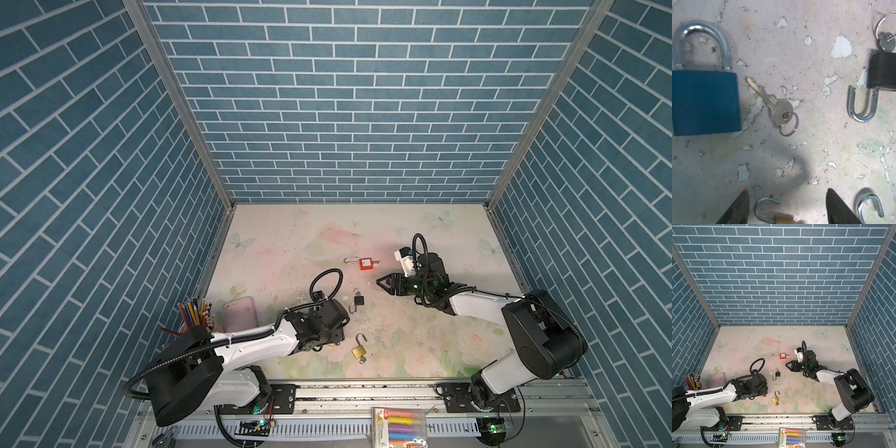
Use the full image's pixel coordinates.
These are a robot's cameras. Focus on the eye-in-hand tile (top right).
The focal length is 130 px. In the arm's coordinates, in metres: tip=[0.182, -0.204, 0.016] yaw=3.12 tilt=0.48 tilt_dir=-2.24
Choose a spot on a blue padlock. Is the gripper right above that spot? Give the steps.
Blue padlock: pixel (703, 102)
Spot straight below the gripper: (781, 186)
Offset right in the image ≈ -0.049 m
Offset up in the image ≈ 0.063 m
Image right, in the arm's axes = (cos(yaw), sin(yaw)) = (cos(3.12), sin(3.12)) = (-1.000, 0.022)
Image up, in the arm's axes = (-sin(yaw), cos(yaw)) = (-0.022, -1.000)
Move = offset right × image right + offset up × image up = -0.049 × (-1.000, 0.022) + 0.063 × (-0.022, -1.000) = (0.048, -0.064) m
New position = tip + move = (0.182, -0.204) + (0.048, -0.064) = (0.230, -0.268) m
Distance to move = √(0.048² + (-0.064)²) = 0.080 m
Lined up (within 0.02 m)? 0.080 ≥ 0.02, so no
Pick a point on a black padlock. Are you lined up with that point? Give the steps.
Black padlock: pixel (886, 70)
Spot straight below the gripper: (781, 186)
Offset right in the image ≈ 0.090 m
Offset up in the image ≈ 0.092 m
Image right, in the arm's axes = (cos(yaw), sin(yaw)) = (cos(3.12), sin(3.12)) = (-1.000, 0.022)
Image up, in the arm's axes = (-sin(yaw), cos(yaw)) = (-0.022, -1.000)
Move = offset right × image right + offset up × image up = 0.090 × (-1.000, 0.022) + 0.092 × (-0.022, -1.000) = (-0.092, -0.090) m
New position = tip + move = (0.182, -0.204) + (-0.092, -0.090) = (0.090, -0.294) m
Distance to move = √((-0.092)² + (-0.090)²) = 0.129 m
Lined up (within 0.02 m)? 0.129 ≥ 0.02, so no
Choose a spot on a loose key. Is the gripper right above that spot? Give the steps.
Loose key: pixel (777, 108)
Spot straight below the gripper: (781, 186)
Offset right in the image ≈ -0.004 m
Offset up in the image ≈ 0.061 m
Image right, in the arm's axes = (cos(yaw), sin(yaw)) = (cos(3.12), sin(3.12)) = (-1.000, 0.022)
Image up, in the arm's axes = (-sin(yaw), cos(yaw)) = (-0.022, -1.000)
Move = offset right × image right + offset up × image up = -0.004 × (-1.000, 0.022) + 0.061 × (-0.022, -1.000) = (0.003, -0.061) m
New position = tip + move = (0.182, -0.204) + (0.003, -0.061) = (0.185, -0.265) m
Distance to move = √(0.003² + (-0.061)²) = 0.061 m
Lined up (within 0.02 m)? 0.061 ≥ 0.02, so no
